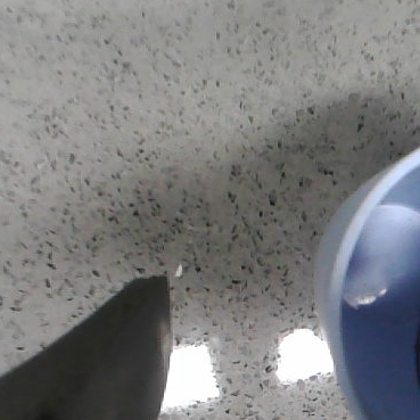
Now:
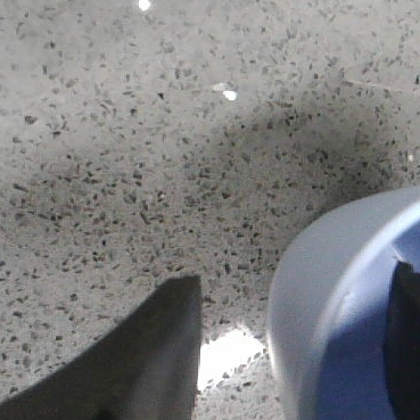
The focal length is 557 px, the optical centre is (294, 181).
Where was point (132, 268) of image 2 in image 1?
out of view
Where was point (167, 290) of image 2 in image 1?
on the gripper
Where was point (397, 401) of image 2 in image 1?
on the gripper
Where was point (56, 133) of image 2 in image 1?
out of view
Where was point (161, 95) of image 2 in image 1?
out of view
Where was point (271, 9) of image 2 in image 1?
out of view
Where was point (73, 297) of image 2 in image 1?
out of view
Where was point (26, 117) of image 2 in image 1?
out of view
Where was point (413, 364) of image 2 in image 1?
on the gripper
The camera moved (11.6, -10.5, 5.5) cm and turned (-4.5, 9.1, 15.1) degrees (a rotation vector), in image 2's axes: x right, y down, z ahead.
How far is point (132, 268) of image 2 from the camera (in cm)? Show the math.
Match in image 1: out of view, so can't triangulate
Estimated depth ≈ 18.2 cm
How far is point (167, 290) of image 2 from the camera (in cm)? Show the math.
Match in image 1: it moves with the camera, so can't triangulate
Estimated depth ≈ 10.9 cm
